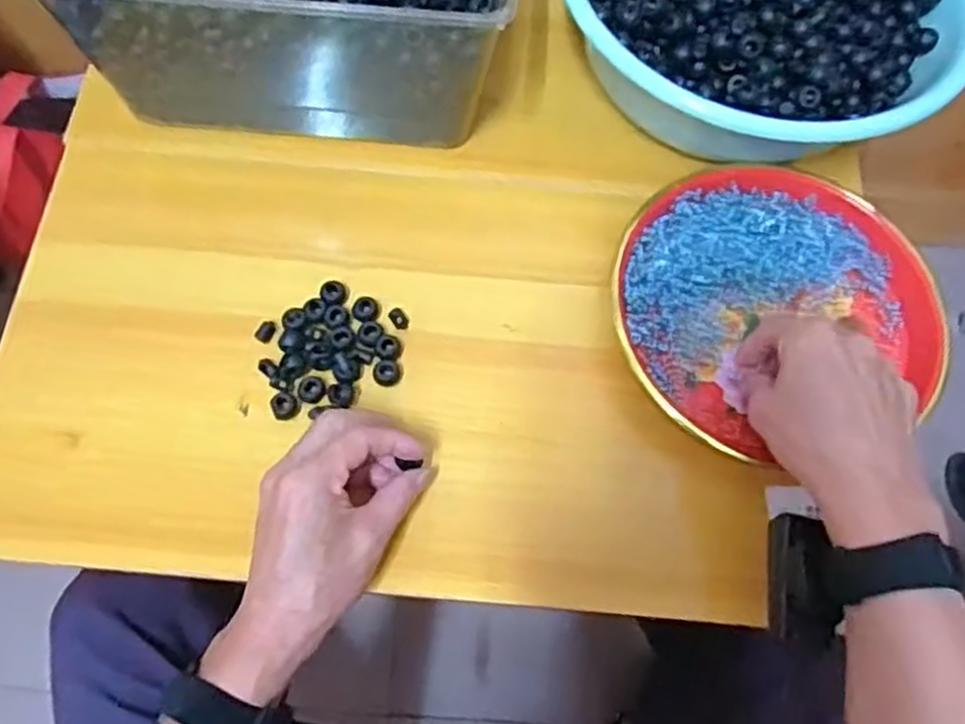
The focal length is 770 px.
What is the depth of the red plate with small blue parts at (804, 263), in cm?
51.5
